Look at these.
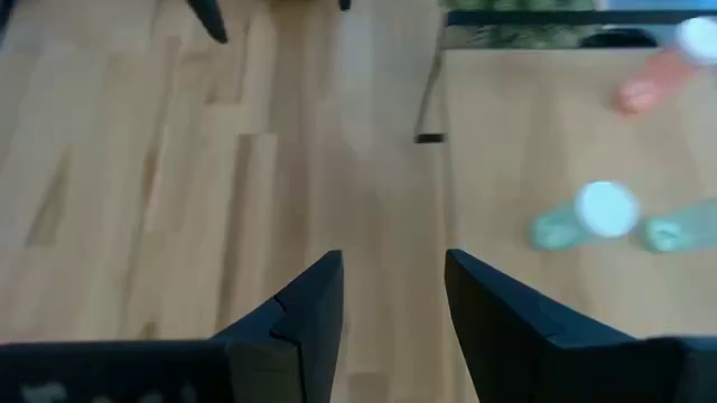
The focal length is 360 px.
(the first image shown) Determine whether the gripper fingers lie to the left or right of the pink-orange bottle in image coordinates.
left
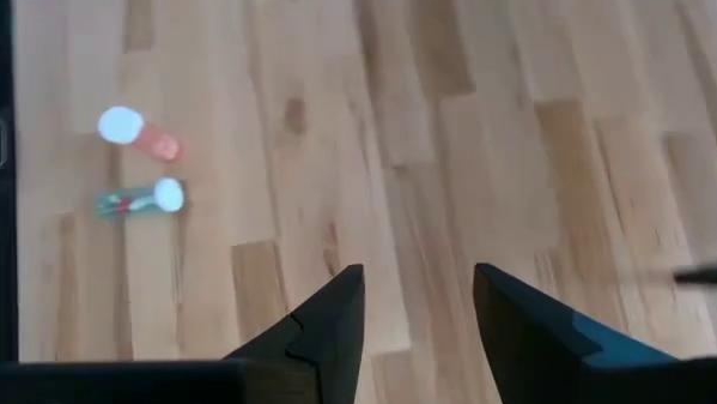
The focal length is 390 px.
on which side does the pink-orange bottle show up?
left
